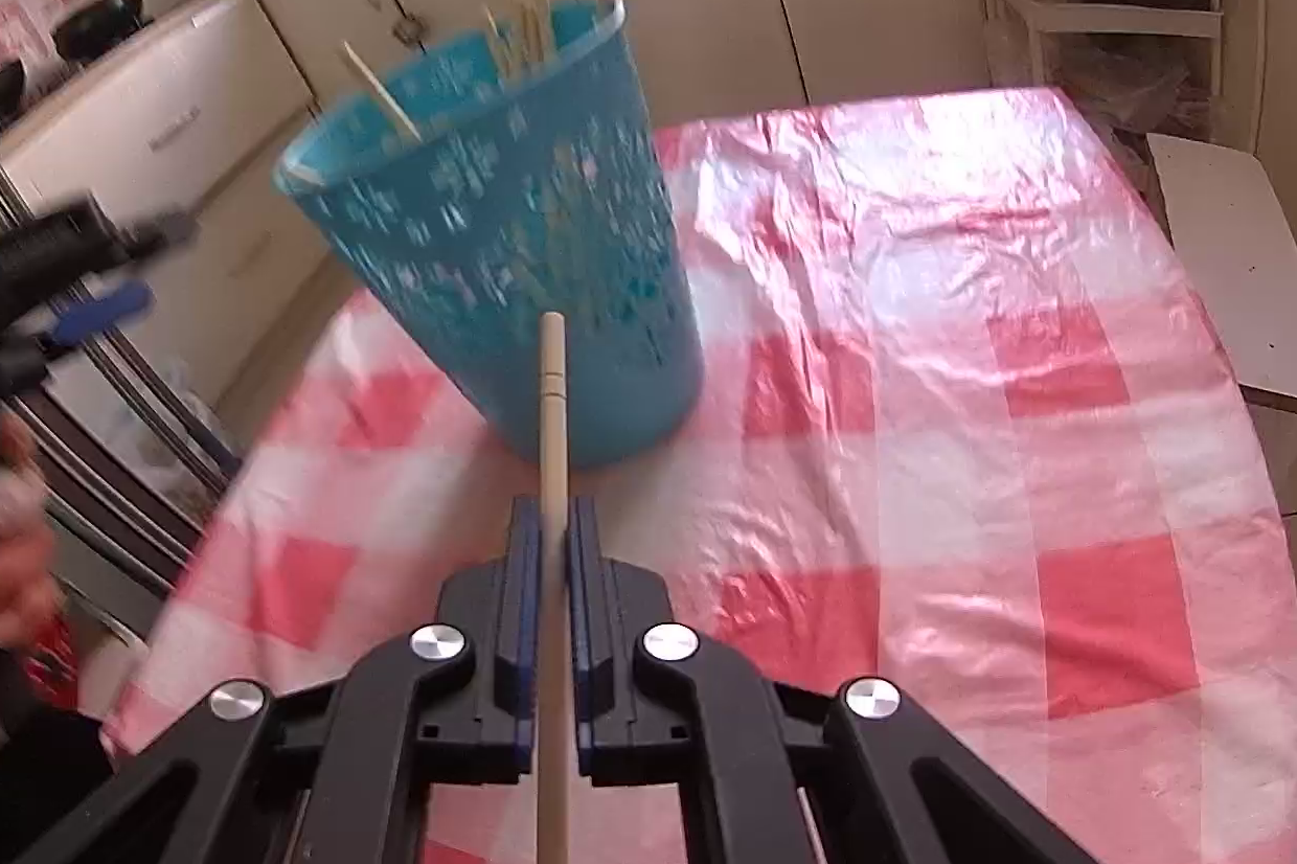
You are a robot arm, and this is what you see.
If the camera pans right, will the red-checked plastic cloth at 970,464 drift toward the middle of the frame? yes
Would panning the wrist camera slightly right bring the red-checked plastic cloth at 970,464 nearer the image centre? yes
